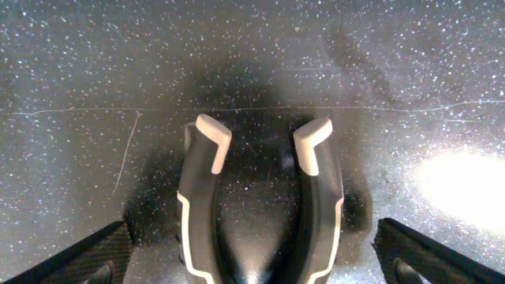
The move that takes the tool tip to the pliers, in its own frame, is 2.2 centimeters to the right, 0.3 centimeters down and 1.0 centimeters back.
